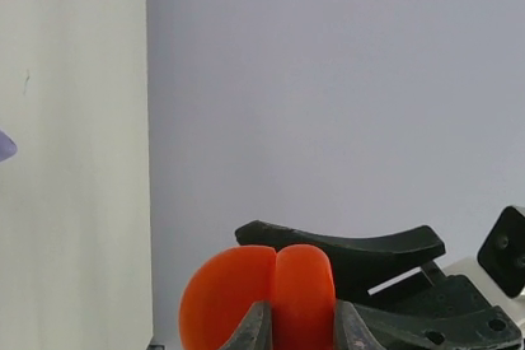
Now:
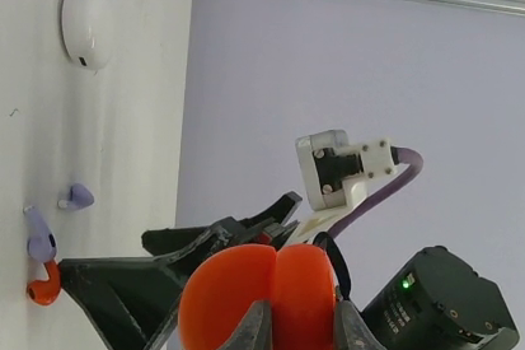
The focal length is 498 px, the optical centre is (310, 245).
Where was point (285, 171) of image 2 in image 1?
[265, 88]
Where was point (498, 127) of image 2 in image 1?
[505, 27]
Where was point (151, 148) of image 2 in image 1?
[103, 70]
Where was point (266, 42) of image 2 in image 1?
out of view
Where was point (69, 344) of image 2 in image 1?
[12, 325]
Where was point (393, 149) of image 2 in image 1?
moved
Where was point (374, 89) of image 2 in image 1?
out of view
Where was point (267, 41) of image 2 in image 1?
out of view
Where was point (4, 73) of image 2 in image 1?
out of view
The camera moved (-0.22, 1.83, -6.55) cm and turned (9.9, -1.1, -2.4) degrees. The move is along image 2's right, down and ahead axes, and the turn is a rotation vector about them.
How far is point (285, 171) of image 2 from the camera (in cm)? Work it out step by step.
Match in image 1: (265, 88)
Lens distortion: small
Without the rotation = (265, 88) rotated by (-9.9, 1.1, 2.4) degrees = (281, 177)
Disparity in y = 177 - 171 = 6 px, too small to triangulate
Depth by eye ~ 81.3 cm
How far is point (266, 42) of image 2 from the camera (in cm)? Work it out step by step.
Match in image 1: out of view, so can't triangulate
Depth by eye ~ 80.0 cm
